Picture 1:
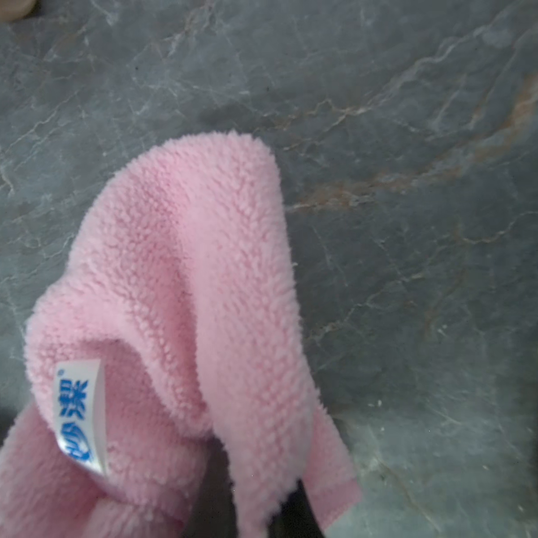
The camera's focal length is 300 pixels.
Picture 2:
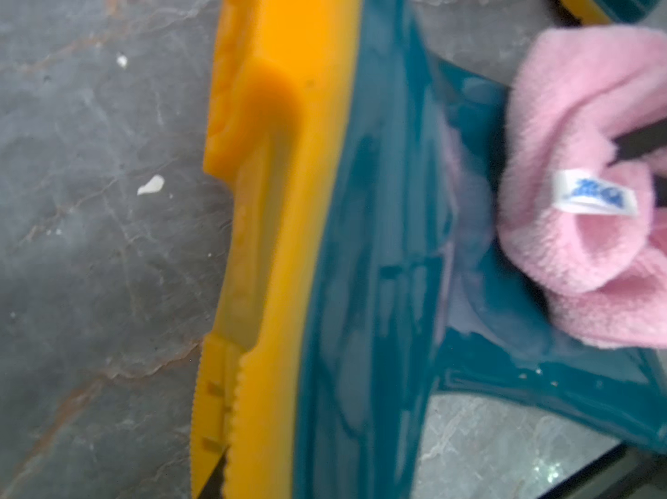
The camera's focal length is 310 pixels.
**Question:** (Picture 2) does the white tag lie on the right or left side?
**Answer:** right

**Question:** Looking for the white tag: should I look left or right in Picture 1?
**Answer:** left

